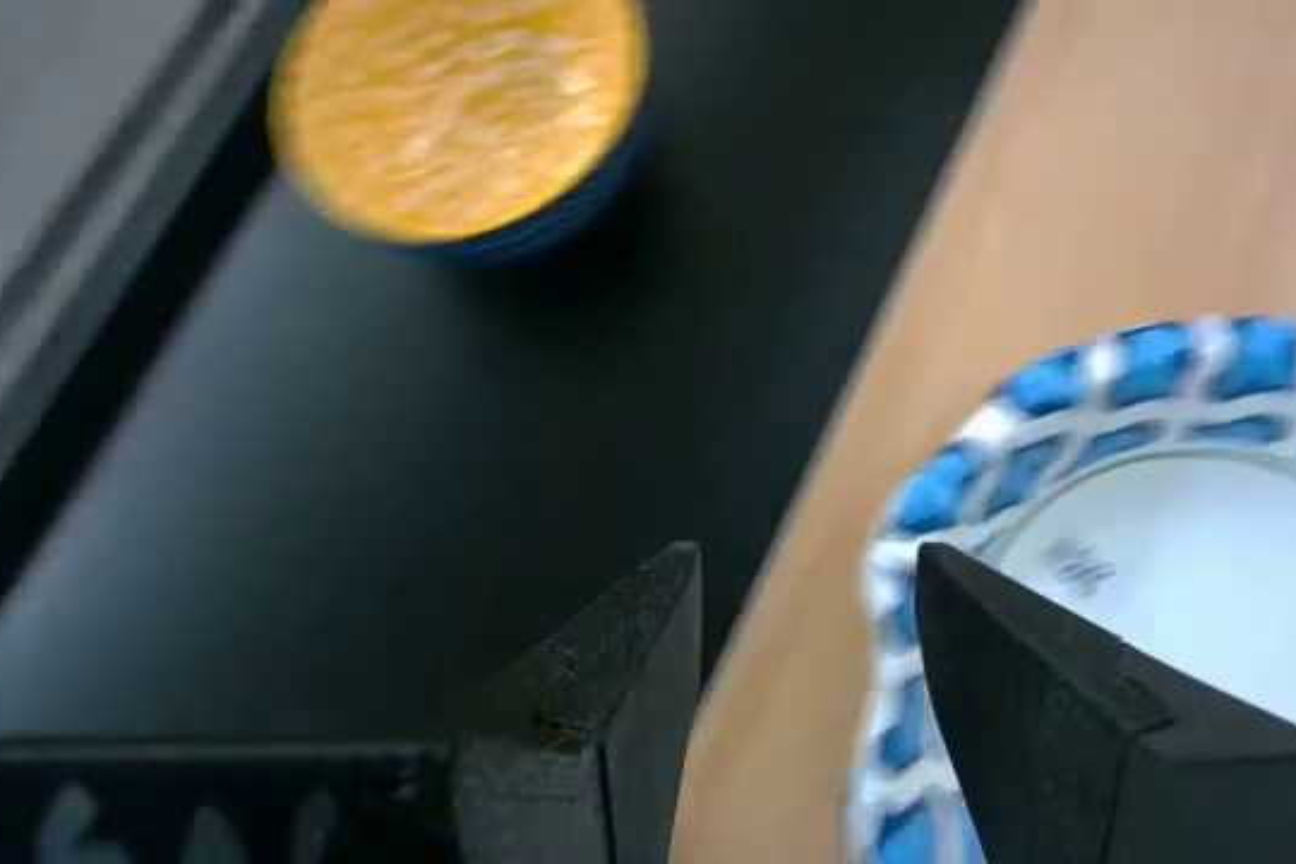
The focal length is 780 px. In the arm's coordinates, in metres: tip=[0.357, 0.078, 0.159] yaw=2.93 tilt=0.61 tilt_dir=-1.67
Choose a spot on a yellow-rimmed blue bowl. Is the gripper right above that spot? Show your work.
Yellow-rimmed blue bowl: at (457, 104)
Spot straight below the gripper: (810, 612)
Error right in the picture ≈ -0.132 m
Error up in the picture ≈ 0.198 m
Picture right, in the arm's axes = (cos(yaw), sin(yaw)) = (cos(2.93), sin(2.93)) = (-0.978, 0.210)
Picture up, in the arm's axes = (-sin(yaw), cos(yaw)) = (-0.210, -0.978)
Move = error right × picture right + error up × picture up = -0.132 × (-0.978, 0.210) + 0.198 × (-0.210, -0.978) = (0.088, -0.221) m
Goal = tip + move = (0.357, 0.078) + (0.088, -0.221) = (0.445, -0.143) m
Distance to move = √(0.088² + (-0.221)²) = 0.238 m
Lined up (within 0.02 m)? 0.238 ≥ 0.02, so no
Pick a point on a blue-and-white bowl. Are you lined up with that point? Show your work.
Blue-and-white bowl: at (1215, 476)
Spot straight below the gripper: (810, 612)
Error right in the picture ≈ 0.100 m
Error up in the picture ≈ 0.031 m
Picture right, in the arm's axes = (cos(yaw), sin(yaw)) = (cos(2.93), sin(2.93)) = (-0.978, 0.210)
Picture up, in the arm's axes = (-sin(yaw), cos(yaw)) = (-0.210, -0.978)
Move = error right × picture right + error up × picture up = 0.100 × (-0.978, 0.210) + 0.031 × (-0.210, -0.978) = (-0.104, -0.009) m
Goal = tip + move = (0.357, 0.078) + (-0.104, -0.009) = (0.253, 0.069) m
Distance to move = √((-0.104)² + (-0.009)²) = 0.104 m
Lined up (within 0.02 m)? 0.104 ≥ 0.02, so no
